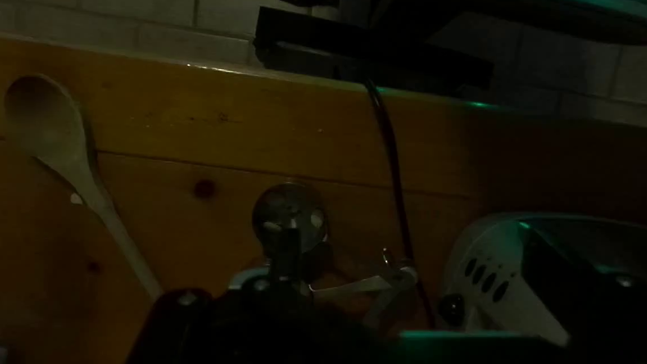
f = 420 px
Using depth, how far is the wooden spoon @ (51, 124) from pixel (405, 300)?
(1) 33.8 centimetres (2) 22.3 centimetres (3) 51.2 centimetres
1
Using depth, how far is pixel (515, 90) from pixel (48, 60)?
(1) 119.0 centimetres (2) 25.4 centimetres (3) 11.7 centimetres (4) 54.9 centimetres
1
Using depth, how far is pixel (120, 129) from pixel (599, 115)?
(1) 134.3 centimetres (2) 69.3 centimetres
1
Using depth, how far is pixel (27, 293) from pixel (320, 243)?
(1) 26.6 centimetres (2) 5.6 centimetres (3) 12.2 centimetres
1
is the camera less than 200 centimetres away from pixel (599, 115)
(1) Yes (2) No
1
